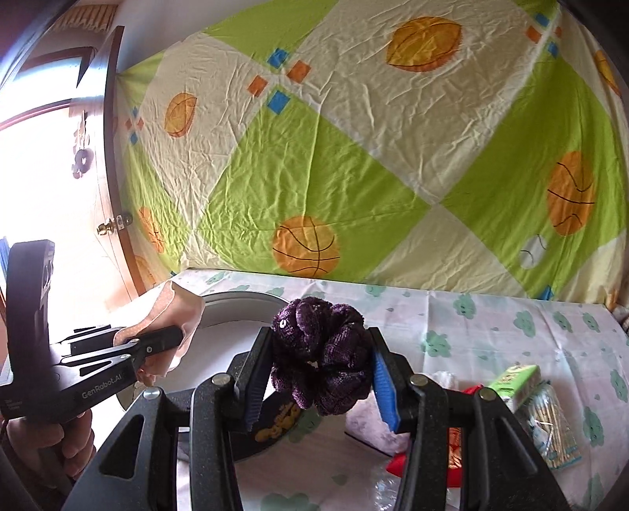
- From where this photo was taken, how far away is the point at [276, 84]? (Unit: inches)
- That's 13.6 in.
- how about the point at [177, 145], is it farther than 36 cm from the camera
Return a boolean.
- True
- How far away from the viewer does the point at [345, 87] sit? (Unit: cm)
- Approximately 31.4 cm.
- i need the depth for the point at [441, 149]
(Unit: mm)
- Around 310 mm.
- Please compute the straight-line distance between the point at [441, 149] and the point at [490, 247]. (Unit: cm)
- That's roughly 19.8 cm.
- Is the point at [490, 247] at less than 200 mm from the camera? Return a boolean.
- False
